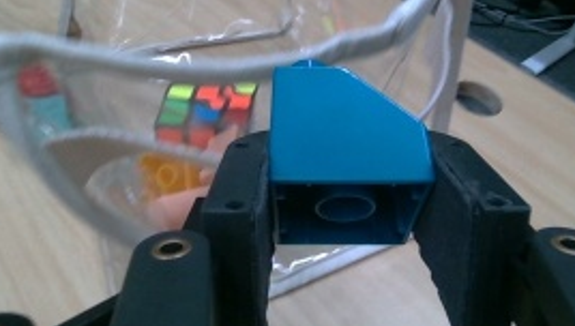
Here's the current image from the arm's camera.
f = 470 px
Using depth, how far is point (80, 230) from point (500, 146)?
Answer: I get 32.8 centimetres.
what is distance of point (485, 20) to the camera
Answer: I'd say 182.5 centimetres.
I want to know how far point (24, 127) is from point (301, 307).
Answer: Around 19.5 centimetres, point to point.
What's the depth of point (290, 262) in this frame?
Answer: 29.2 centimetres.
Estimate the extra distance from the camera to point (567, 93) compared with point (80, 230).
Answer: 128.7 centimetres more distance.
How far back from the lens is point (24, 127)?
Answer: About 12.1 centimetres.
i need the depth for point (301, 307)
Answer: Somewhere near 27.5 centimetres.
